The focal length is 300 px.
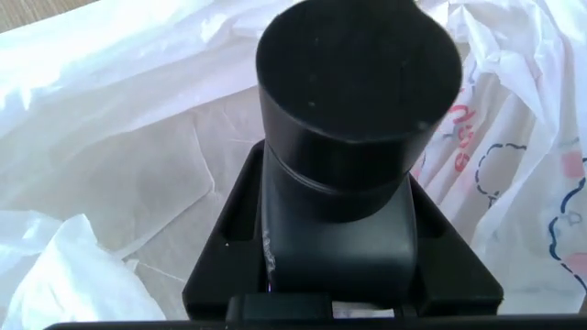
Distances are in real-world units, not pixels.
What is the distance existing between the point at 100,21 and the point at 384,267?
0.15m

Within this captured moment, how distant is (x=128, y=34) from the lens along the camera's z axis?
0.455ft

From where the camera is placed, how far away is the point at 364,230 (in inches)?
2.72

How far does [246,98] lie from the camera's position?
0.656ft

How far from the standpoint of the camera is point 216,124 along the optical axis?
0.20m

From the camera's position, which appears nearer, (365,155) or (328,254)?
(365,155)

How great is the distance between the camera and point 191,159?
0.660 ft

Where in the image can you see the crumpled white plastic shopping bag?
(110,119)

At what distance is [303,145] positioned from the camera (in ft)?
0.16

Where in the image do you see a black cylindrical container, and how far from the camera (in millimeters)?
(356, 92), 47 millimeters

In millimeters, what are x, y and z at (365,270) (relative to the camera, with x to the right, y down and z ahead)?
(17, 25, 69)

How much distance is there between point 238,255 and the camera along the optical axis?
0.247 ft

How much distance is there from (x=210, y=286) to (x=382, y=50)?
2.39 inches

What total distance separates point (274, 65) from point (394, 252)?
49 millimetres

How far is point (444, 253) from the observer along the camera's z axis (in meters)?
0.07

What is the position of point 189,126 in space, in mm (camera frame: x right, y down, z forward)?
(-70, -25, 202)

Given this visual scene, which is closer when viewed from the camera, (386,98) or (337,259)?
(386,98)
